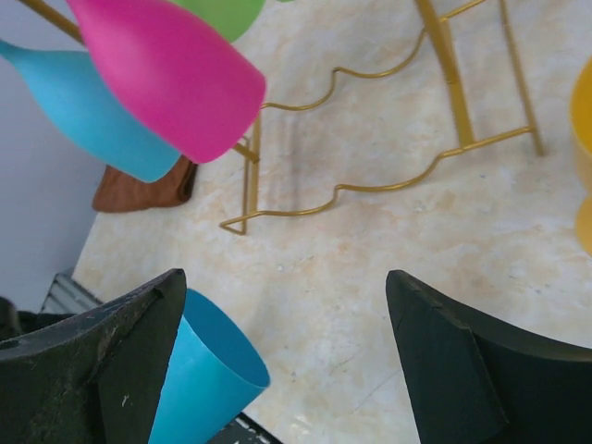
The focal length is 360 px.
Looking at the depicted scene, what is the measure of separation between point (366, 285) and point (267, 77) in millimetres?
358

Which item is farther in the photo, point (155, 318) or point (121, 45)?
point (121, 45)

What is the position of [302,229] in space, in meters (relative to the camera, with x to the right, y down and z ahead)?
(0.008, 0.006, 0.425)

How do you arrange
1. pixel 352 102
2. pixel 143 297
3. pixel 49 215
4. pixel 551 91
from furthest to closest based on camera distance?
1. pixel 49 215
2. pixel 352 102
3. pixel 551 91
4. pixel 143 297

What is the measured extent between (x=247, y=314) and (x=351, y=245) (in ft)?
0.511

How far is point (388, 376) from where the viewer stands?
323mm

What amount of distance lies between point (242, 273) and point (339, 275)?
0.138m

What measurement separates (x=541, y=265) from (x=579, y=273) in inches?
0.94

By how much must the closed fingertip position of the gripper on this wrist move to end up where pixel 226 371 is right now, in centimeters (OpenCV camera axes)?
(-3.3, 5.6, 3.9)

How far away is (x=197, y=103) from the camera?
0.704ft

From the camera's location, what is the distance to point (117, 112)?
0.254 meters

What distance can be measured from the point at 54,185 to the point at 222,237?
447 mm

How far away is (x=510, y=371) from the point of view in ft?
0.215

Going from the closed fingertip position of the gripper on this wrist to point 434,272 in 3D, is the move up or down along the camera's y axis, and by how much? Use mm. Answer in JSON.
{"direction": "down", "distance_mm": 23}

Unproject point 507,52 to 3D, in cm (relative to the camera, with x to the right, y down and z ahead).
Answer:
(20.3, -16.6, 34.4)

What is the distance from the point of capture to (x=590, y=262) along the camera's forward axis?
0.264 m

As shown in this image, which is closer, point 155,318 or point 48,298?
point 155,318

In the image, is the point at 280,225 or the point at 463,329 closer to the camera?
the point at 463,329

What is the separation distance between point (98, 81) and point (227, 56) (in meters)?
0.097

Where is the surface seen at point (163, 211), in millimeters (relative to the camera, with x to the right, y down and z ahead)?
(-222, -23, 606)

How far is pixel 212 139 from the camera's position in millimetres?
231

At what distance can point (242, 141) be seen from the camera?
0.527 meters

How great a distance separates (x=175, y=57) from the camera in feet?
0.666

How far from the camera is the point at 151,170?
0.289 meters

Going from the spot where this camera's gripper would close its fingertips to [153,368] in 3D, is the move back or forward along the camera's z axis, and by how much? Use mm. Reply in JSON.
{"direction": "back", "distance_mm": 37}

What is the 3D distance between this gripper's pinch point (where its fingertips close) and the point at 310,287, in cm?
25.3

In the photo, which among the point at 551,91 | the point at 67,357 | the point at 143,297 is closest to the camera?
the point at 67,357
